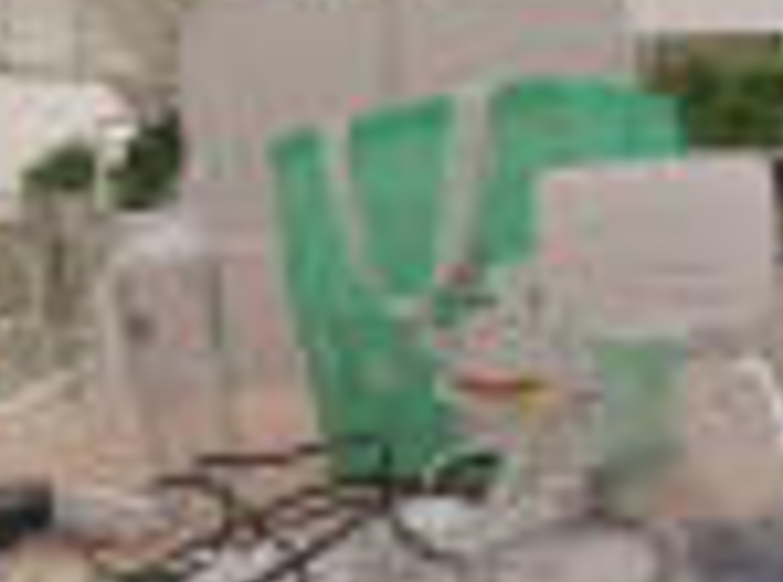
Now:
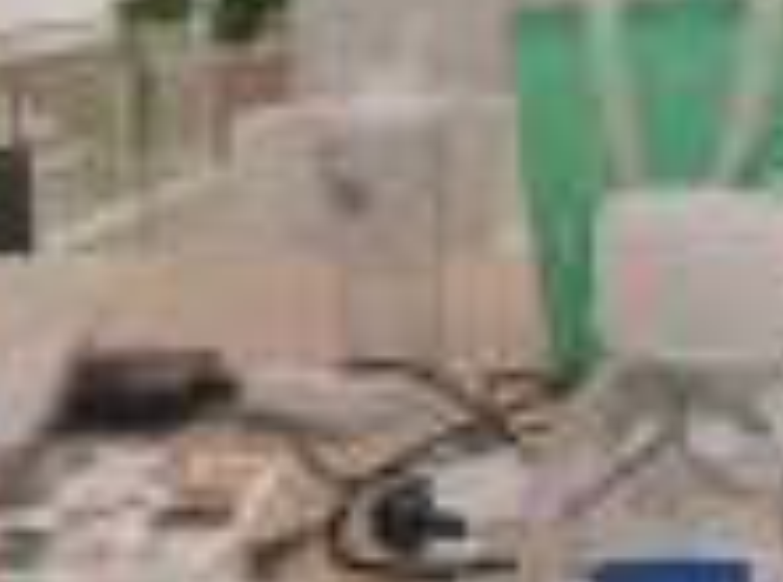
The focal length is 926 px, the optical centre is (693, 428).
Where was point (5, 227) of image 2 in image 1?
out of view
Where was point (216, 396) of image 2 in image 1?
[41, 519]
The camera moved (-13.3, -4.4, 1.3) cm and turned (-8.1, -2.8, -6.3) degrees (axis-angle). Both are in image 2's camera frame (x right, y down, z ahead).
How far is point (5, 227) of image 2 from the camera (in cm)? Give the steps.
Same point in image 1: out of view, so can't triangulate
Depth by eye ≈ 137.7 cm
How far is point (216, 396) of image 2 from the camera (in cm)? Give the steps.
Same point in image 1: (41, 519)
Lens distortion: too large to triangulate
Depth by eye ≈ 55.8 cm
